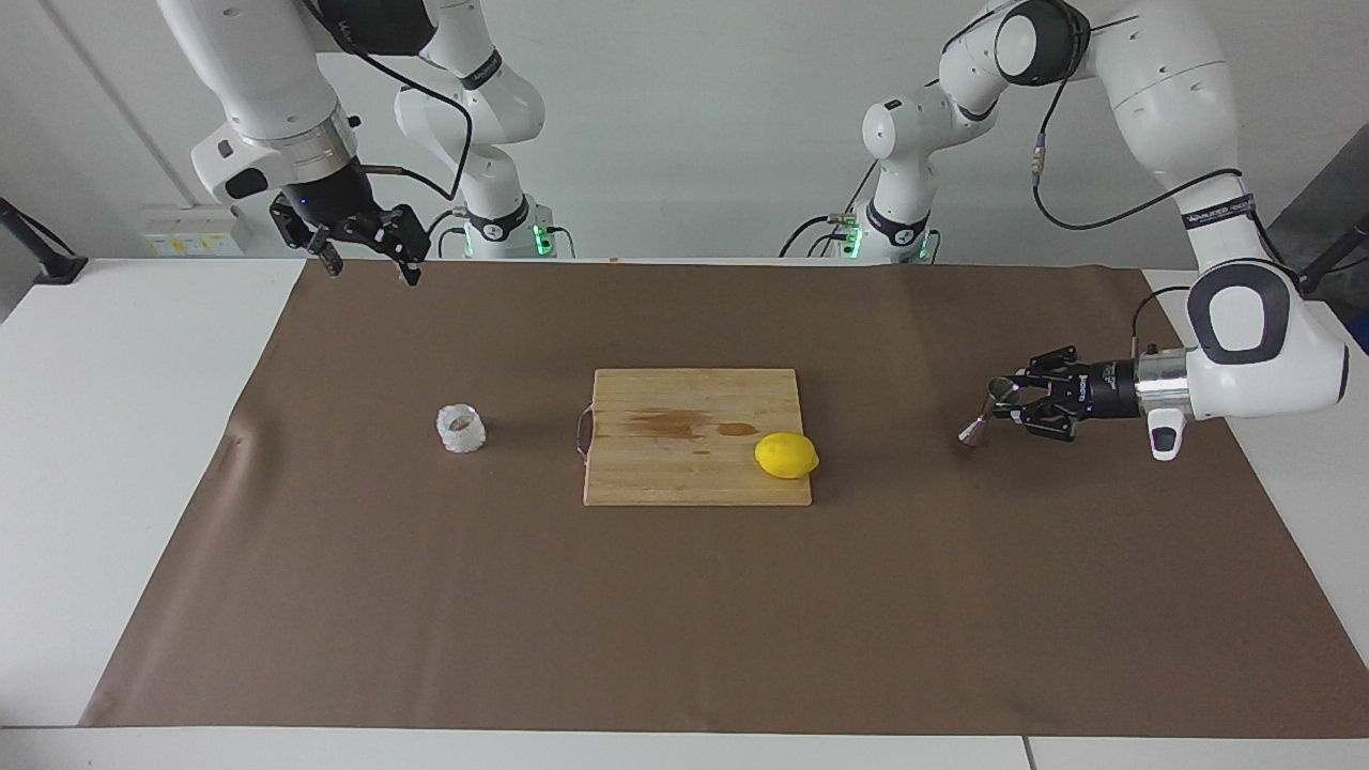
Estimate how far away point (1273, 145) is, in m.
1.778
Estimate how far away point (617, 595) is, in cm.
87.7
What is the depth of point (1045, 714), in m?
0.797
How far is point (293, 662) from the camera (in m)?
0.822
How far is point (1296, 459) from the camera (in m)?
1.020
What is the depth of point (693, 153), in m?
1.775
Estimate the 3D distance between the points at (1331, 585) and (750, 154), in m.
1.442
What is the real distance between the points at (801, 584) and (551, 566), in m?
0.342
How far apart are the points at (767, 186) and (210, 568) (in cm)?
154.4
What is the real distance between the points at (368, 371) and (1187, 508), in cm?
128.8
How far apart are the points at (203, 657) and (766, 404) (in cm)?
82.5
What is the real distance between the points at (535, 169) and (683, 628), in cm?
138.7
